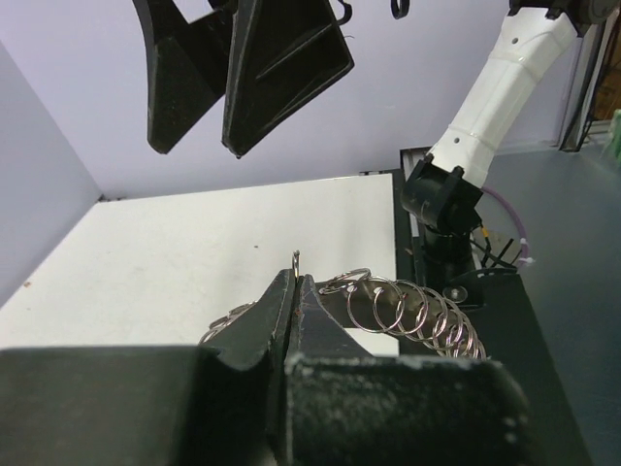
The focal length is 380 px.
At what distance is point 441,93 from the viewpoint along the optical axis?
703 mm

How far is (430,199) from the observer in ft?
1.516

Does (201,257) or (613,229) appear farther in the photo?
(201,257)

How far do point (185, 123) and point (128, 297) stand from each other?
0.472 m

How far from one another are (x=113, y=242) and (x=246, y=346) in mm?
791

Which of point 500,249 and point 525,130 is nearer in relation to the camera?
point 500,249

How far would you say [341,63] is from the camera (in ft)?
0.657

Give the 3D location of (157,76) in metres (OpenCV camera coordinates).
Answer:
(-0.098, -0.104, 0.245)

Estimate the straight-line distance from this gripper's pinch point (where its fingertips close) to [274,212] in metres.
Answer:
0.592

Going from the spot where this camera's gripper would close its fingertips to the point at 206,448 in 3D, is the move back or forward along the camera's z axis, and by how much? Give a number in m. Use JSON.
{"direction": "back", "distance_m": 0.109}

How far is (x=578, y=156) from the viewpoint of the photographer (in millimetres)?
673

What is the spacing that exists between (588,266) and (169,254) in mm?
657

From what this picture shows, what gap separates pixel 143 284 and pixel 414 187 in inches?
18.60

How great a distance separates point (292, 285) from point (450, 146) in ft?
1.295

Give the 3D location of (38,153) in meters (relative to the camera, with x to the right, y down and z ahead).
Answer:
(-0.568, -0.175, 0.792)

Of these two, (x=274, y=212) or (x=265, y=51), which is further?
(x=274, y=212)

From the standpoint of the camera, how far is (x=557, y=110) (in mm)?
678

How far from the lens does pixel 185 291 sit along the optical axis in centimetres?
61.6

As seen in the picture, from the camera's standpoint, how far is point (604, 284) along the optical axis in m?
0.473

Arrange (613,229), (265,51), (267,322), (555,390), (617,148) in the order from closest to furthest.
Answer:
(267,322)
(265,51)
(555,390)
(613,229)
(617,148)

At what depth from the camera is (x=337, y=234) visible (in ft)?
2.126

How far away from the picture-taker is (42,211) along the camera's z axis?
79.2cm

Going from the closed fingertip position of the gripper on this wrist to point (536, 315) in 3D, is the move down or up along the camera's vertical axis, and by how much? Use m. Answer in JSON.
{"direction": "down", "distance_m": 0.078}

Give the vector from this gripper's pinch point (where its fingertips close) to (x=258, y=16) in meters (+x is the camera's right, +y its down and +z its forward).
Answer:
(-0.018, -0.119, 0.025)

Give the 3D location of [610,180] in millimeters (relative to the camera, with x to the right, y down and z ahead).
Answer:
(490, -93, 611)

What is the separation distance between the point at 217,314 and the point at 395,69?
52.2cm

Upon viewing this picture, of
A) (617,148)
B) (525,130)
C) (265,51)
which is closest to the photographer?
(265,51)
